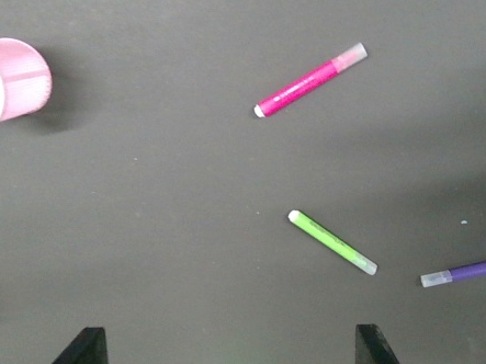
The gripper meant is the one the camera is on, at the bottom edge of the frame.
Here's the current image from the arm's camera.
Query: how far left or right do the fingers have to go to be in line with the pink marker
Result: right 85 mm
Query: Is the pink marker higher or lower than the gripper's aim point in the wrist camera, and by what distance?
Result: up 170 mm
